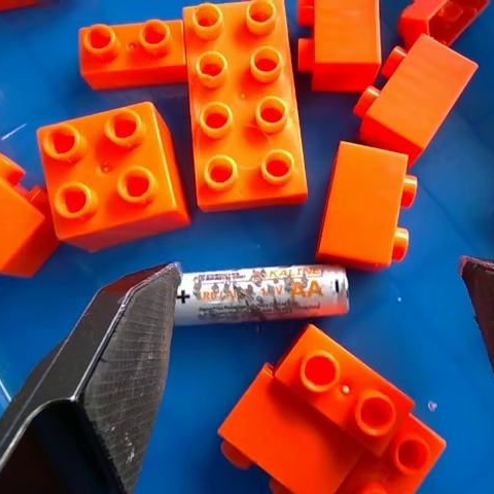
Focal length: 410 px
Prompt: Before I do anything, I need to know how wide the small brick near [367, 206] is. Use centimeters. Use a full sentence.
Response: The small brick near [367, 206] measures 1.9 cm across.

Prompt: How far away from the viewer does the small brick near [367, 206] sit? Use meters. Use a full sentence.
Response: The small brick near [367, 206] has a depth from the camera of 0.109 m.

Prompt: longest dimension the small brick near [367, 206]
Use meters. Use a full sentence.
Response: In the real world, the longest dimension of the small brick near [367, 206] is about 0.033 m.

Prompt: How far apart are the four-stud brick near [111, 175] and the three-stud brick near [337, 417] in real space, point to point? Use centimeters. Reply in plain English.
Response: Straight-line distance, the four-stud brick near [111, 175] to the three-stud brick near [337, 417]: 8.3 cm.

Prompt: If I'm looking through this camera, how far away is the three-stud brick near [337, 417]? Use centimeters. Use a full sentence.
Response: In this image, the depth of the three-stud brick near [337, 417] is roughly 9.5 cm.

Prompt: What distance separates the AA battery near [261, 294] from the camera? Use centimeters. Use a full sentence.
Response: The AA battery near [261, 294] sits 10.8 cm from the camera.

